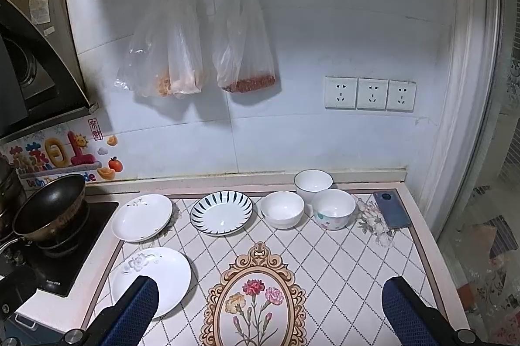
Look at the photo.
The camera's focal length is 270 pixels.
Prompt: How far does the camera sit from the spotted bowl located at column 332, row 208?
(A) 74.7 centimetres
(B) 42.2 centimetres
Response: (A) 74.7 centimetres

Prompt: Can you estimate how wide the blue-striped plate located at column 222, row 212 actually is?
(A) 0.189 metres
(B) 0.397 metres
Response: (A) 0.189 metres

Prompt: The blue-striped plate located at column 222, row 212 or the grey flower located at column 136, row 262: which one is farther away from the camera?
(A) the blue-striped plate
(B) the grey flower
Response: (A) the blue-striped plate

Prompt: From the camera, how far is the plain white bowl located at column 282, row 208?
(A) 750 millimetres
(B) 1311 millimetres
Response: (A) 750 millimetres

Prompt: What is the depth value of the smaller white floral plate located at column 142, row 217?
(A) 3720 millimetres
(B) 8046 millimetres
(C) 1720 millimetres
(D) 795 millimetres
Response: (D) 795 millimetres

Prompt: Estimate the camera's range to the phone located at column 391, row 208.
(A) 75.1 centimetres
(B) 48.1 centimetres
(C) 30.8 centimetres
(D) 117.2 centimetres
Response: (A) 75.1 centimetres

